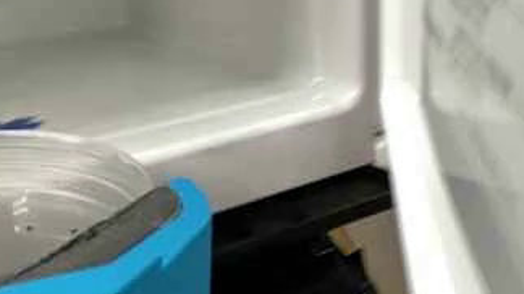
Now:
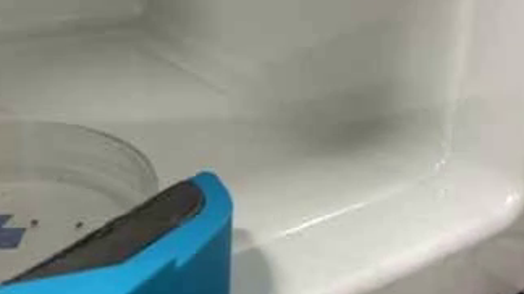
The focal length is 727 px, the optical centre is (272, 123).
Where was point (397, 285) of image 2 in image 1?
[267, 141]
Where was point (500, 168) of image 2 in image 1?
[345, 77]
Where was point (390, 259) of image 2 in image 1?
[264, 127]
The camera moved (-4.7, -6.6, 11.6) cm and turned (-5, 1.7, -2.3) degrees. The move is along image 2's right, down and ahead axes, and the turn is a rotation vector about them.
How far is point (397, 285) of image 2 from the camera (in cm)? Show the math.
Match in image 1: (267, 141)
Lens distortion: small
Corrected for the turn = (267, 141) rotated by (5, -1.7, 2.3) degrees = (246, 77)
Parallax in y = 77 - 285 = -208 px
Pixels from centre = 77 - 123 = -46 px
Depth = (focal length × move down - pixels from centre × move ahead) / parallax = (727 × (-6.6) - (-46) × 11.6) / (-208) = (-4798.2 - (-533.6)) / (-208) = -4264.6 / (-208) = 20.5 cm
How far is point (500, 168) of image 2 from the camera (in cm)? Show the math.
Match in image 1: (345, 77)
Lens distortion: small
Corrected for the turn = (345, 77) rotated by (5, -1.7, 2.3) degrees = (327, 16)
Parallax in x = 327 - 500 = -173 px
Pixels from centre = 327 - 272 = 55 px
Depth = (focal length × move right - pixels from centre × move ahead) / parallax = (727 × (-4.7) - 55 × 11.6) / (-173) = (-3416.9 - 638) / (-173) = -4054.9 / (-173) = 23.4 cm
